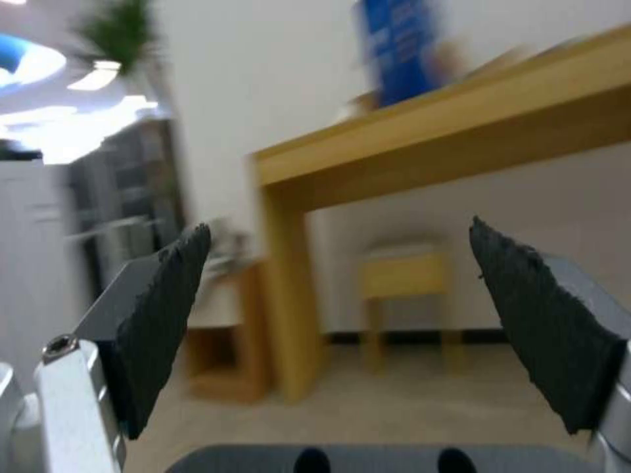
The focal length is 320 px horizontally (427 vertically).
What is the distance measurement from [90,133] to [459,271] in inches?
120.67

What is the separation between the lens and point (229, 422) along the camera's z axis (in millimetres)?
1311

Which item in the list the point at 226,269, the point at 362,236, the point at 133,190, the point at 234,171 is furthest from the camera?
the point at 133,190

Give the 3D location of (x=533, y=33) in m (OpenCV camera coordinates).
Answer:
(0.820, -0.577, 1.203)

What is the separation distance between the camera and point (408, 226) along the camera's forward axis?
1496mm

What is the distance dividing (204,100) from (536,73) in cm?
170.6

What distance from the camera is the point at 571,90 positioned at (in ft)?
2.748

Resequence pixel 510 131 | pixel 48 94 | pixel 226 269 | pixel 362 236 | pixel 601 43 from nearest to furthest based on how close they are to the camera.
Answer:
pixel 601 43 → pixel 510 131 → pixel 226 269 → pixel 362 236 → pixel 48 94

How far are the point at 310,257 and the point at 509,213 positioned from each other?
0.882 meters

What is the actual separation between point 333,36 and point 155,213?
1.762 metres

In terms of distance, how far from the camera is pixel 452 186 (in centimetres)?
139.5

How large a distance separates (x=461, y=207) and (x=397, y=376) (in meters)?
0.610

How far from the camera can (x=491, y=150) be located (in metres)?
1.202

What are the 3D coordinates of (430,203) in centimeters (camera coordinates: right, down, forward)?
(51.7, -11.3, 144.1)

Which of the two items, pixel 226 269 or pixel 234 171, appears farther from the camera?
pixel 234 171

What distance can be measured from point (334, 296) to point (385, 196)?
0.484m

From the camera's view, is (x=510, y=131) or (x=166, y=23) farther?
(x=166, y=23)

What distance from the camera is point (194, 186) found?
207.3 centimetres

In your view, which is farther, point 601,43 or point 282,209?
point 282,209

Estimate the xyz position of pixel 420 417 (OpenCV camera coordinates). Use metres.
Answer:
(0.354, 0.460, 1.084)

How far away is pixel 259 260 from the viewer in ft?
5.008

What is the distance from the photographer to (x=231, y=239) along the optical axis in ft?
4.769

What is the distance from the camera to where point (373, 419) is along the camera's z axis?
44.51 inches
